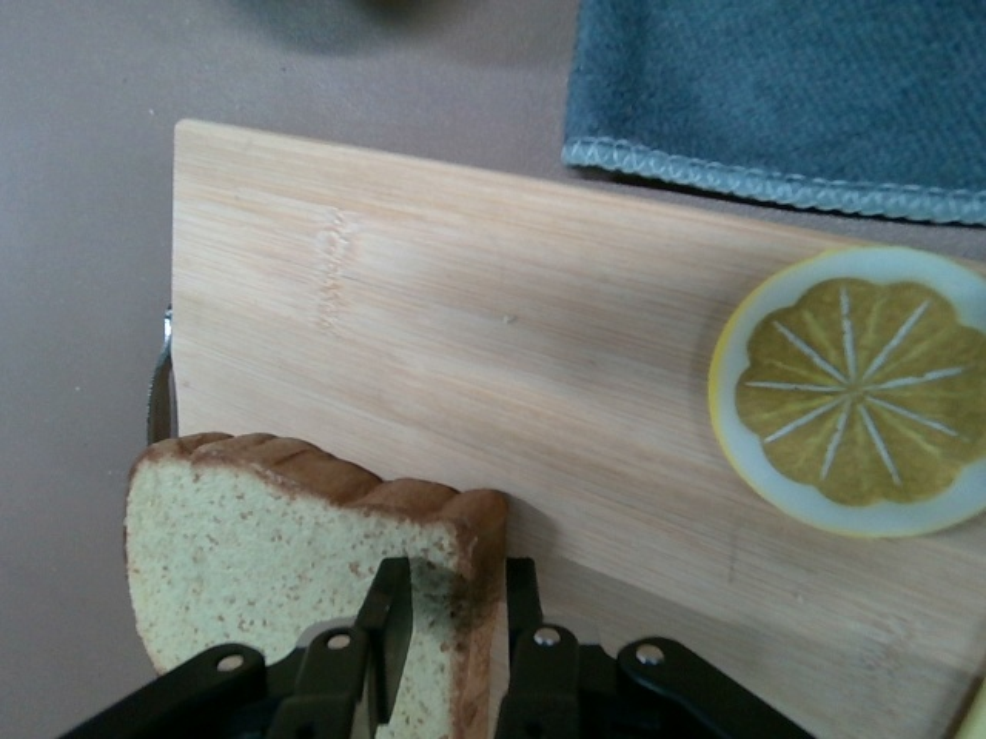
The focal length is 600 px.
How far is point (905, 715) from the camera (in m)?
0.13
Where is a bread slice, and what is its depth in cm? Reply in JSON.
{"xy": [262, 535], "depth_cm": 18.1}
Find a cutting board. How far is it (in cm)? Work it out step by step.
Pixel: (459, 327)
Endpoints: (542, 590), (619, 196)
Size in the image = sqrt((619 - 542)**2 + (590 - 196)**2) = 401 px
Physical size ~ 10.4 cm
Depth = focal length * physical size / size in the image = 600 * 10.4 / 401 = 15.6 cm
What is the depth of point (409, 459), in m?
0.17
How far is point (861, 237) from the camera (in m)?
0.12
